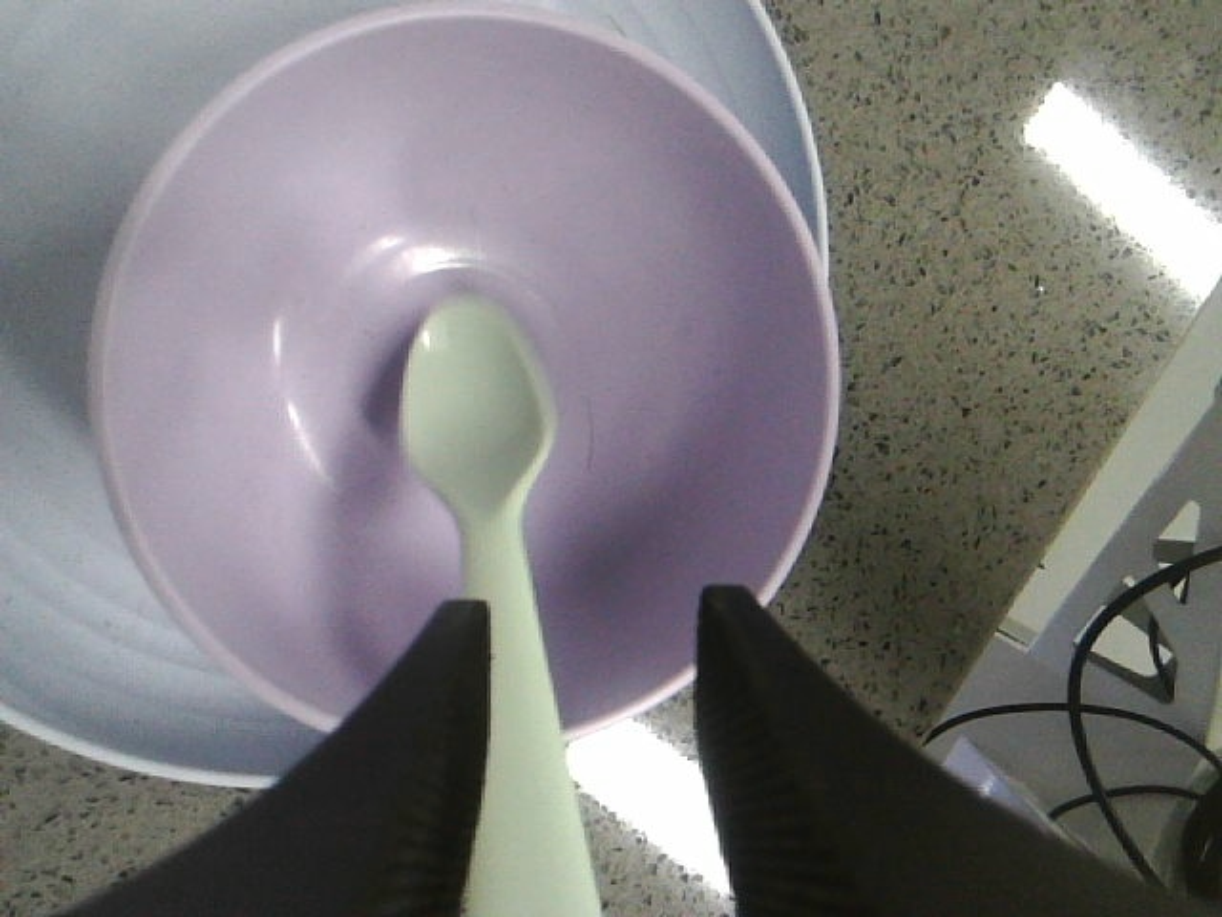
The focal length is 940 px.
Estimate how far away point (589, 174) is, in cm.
18.6
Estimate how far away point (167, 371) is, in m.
0.151
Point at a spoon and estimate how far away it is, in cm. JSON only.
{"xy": [478, 411], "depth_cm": 19.7}
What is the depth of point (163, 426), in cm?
15.0
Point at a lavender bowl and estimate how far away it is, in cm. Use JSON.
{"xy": [413, 157], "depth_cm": 18.4}
